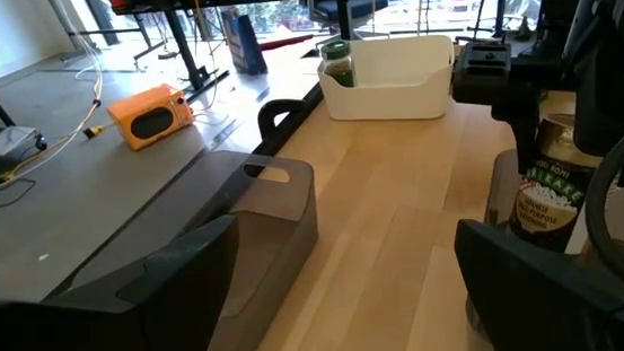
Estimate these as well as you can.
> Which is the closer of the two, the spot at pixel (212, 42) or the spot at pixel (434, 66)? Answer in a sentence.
I'd say the spot at pixel (434, 66).
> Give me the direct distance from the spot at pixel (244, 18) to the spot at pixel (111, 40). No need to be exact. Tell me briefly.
Around 2.1 m.
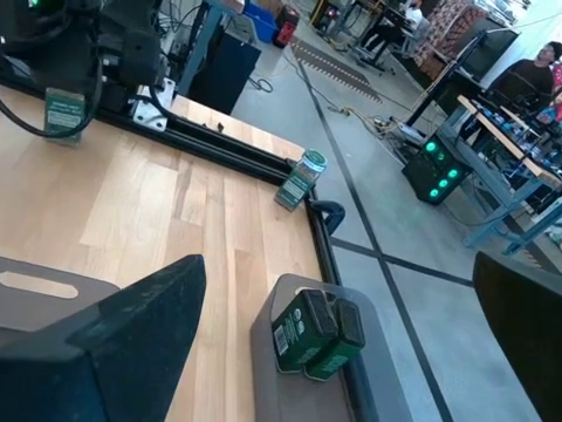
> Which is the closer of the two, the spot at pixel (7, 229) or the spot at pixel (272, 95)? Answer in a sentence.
I'd say the spot at pixel (7, 229).
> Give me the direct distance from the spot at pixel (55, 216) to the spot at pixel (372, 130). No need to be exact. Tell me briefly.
Around 3.8 m.
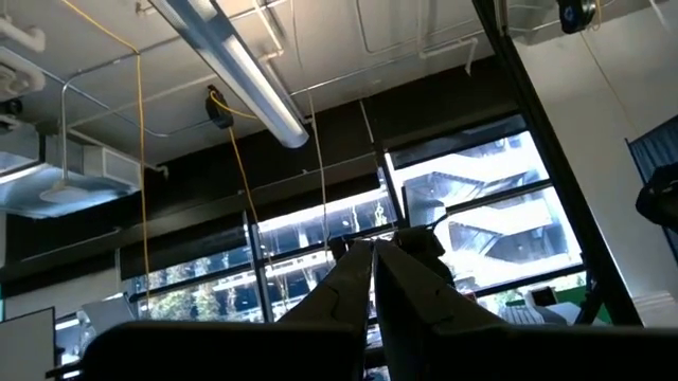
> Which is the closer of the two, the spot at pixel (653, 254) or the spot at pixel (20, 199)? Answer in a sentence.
I'd say the spot at pixel (653, 254).
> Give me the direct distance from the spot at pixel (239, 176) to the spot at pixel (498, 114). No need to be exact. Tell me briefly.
Around 2.5 m.
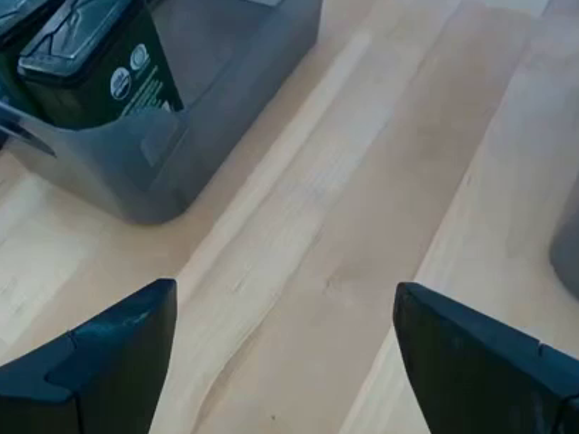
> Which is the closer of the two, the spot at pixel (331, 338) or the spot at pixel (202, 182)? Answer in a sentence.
I'd say the spot at pixel (331, 338).
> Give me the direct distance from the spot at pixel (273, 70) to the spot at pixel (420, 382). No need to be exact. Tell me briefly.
Around 0.2 m.
